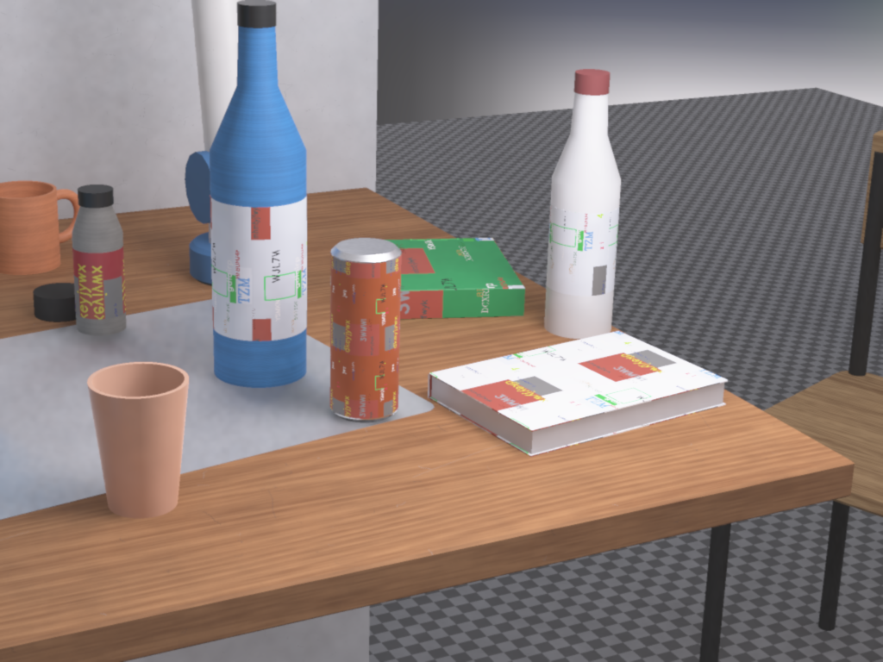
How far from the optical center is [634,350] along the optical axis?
136.3 cm

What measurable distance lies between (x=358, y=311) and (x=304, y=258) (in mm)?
111

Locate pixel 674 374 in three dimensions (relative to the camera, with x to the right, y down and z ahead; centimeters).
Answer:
(18.6, 3.5, 131.3)

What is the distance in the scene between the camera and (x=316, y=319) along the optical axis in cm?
147.8

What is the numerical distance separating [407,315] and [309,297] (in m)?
0.107

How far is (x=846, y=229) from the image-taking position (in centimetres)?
509.9

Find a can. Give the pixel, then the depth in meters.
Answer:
[365, 329], 1.227 meters

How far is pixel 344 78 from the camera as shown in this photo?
73.34 inches

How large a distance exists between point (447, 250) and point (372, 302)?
38.2 cm

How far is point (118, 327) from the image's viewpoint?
1.429 meters

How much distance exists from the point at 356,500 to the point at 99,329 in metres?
0.394

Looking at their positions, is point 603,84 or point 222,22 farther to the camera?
point 222,22

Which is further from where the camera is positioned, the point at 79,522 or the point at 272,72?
the point at 272,72

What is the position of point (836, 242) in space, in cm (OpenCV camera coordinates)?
(119.2, -26.7, 496.1)

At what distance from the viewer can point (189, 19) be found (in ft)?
5.764

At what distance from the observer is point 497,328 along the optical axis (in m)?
1.468

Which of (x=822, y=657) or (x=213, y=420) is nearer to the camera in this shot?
(x=213, y=420)

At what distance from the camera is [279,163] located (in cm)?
126.2

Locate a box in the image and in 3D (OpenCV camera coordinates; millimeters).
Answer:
(457,279), at (15, -47, 1507)
